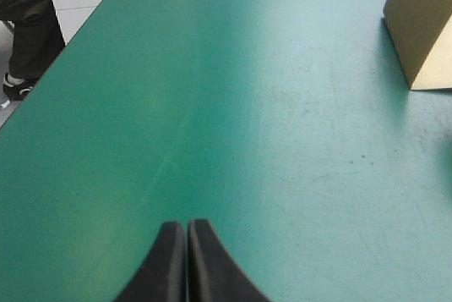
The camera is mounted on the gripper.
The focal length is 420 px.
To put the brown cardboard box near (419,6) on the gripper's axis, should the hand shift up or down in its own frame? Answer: up
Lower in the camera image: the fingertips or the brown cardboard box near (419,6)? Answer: the fingertips
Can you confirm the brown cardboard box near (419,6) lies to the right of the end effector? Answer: yes
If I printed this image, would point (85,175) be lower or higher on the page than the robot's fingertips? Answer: higher
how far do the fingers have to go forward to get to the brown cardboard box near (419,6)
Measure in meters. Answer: 0.344 m
